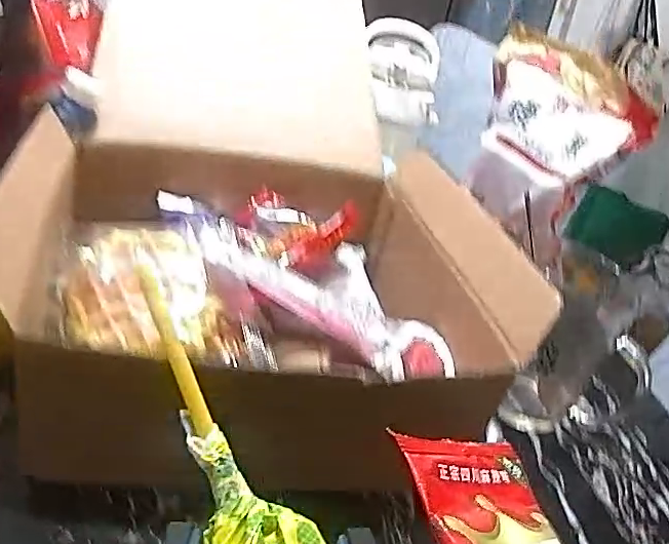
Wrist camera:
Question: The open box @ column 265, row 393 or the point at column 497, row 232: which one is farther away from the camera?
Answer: The point at column 497, row 232.

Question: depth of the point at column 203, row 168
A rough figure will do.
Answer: 0.45 m.

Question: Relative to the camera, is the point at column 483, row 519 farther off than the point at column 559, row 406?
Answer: No.

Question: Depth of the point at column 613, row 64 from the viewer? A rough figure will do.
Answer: 2.02 m.

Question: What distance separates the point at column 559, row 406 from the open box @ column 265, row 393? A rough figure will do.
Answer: 0.23 m.

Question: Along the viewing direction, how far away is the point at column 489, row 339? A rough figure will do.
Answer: 0.33 m.

